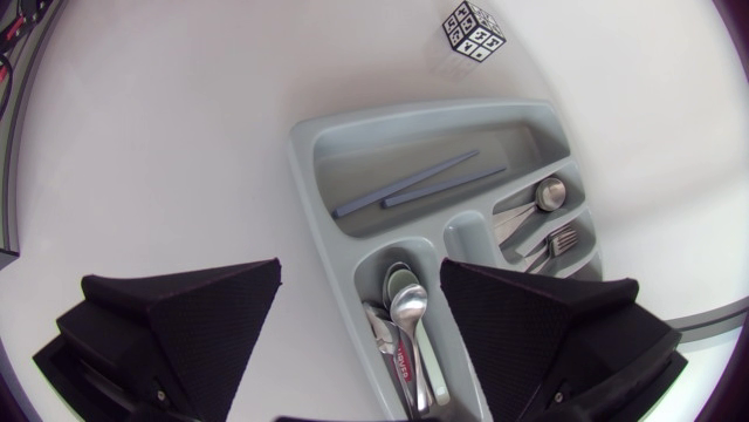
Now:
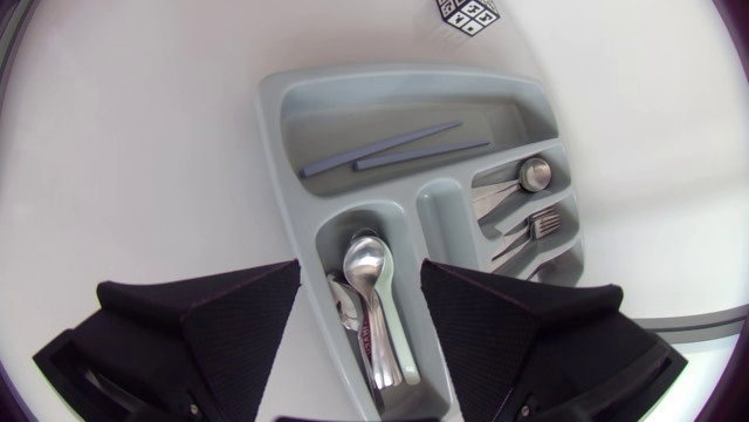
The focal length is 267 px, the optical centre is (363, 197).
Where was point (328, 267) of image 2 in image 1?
[364, 298]
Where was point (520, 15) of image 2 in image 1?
[523, 33]
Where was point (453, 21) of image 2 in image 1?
[462, 49]
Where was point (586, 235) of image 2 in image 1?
[603, 246]
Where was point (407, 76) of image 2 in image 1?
[427, 115]
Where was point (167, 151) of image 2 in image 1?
[202, 196]
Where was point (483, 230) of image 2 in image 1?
[505, 254]
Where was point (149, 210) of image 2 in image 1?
[187, 253]
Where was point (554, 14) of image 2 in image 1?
[555, 28]
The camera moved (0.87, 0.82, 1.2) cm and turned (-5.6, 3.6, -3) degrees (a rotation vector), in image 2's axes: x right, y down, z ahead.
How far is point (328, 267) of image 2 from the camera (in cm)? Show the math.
In image 1: (364, 298)
Lens distortion: small
Corrected for the turn = (364, 298) rotated by (5.6, -3.6, 3) degrees = (343, 269)
Parallax in x = 343 - 328 = 15 px
Pixels from centre = 343 - 363 = -20 px
Depth = (focal length · move right - pixels from centre · move ahead) / parallax = (267 · 0.87 - (-20) · 1.2) / 15 = (232.29 - (-24)) / 15 = 256.29 / 15 = 17.1 cm
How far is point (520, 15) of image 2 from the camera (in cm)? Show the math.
In image 1: (523, 33)
Lens distortion: too large to triangulate
Depth ≈ 44.8 cm
